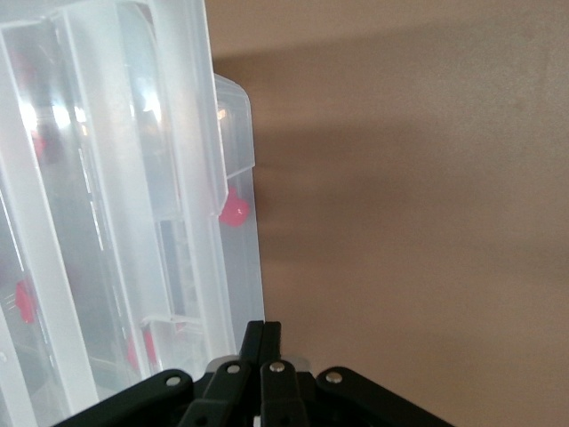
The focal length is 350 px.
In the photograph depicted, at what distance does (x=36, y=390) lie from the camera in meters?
0.239

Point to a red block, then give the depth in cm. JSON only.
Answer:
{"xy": [233, 209], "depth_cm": 30.5}

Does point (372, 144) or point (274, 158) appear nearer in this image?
point (372, 144)

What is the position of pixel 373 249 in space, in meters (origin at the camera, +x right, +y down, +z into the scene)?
(0.075, 0.030, 0.297)

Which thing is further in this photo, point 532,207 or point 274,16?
point 274,16

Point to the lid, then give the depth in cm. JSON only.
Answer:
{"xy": [108, 178], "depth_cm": 20.4}

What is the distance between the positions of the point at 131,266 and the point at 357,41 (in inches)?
8.97

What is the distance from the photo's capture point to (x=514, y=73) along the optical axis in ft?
0.768

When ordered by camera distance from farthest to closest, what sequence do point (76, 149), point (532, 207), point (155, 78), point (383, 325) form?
point (383, 325) → point (532, 207) → point (76, 149) → point (155, 78)

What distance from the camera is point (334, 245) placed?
30.7 centimetres

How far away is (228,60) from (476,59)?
0.193 metres

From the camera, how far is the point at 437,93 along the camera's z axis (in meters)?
0.252

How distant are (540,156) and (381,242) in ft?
0.423

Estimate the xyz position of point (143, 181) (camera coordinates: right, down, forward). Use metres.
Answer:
(-0.083, -0.020, 0.199)

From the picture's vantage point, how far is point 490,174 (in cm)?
25.4

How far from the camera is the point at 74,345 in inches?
9.11

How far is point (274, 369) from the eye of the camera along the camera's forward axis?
4.54 inches

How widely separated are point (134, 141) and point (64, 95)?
0.062 meters

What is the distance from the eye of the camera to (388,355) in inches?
12.47
